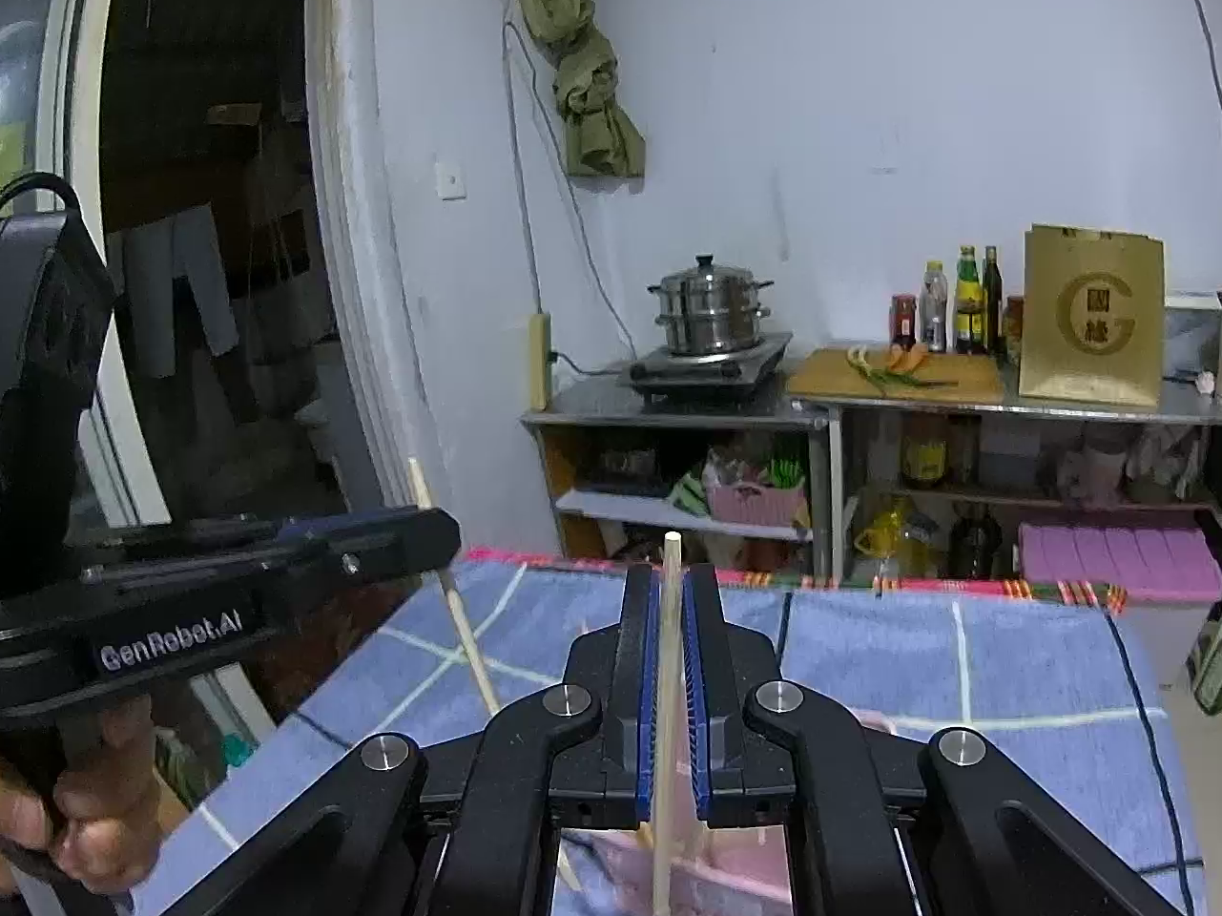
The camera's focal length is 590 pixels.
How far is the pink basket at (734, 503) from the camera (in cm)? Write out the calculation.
Real size ≈ 21.4 cm
Edges: (708, 501), (801, 507)
Size in the image = √((801 - 708)² + (507 - 501)²) = 93 px
Depth = focal length · real size / size in the image = 590 · 21.4 / 93 = 135.8 cm
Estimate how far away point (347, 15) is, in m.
0.88
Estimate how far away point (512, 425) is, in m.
1.40
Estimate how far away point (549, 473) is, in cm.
151.5
